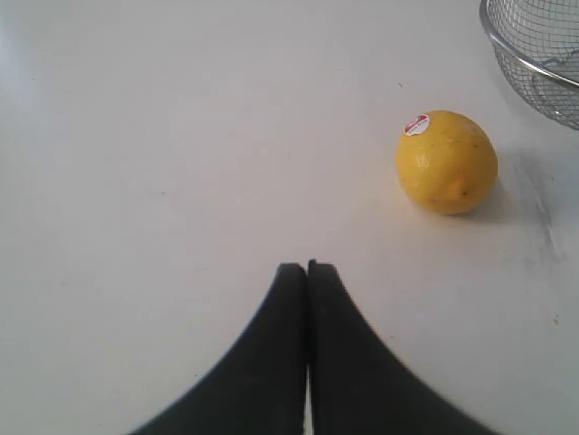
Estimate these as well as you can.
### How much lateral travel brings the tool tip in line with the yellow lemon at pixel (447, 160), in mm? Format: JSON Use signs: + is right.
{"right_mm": 76}

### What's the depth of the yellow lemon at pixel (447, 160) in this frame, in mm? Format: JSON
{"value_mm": 266}

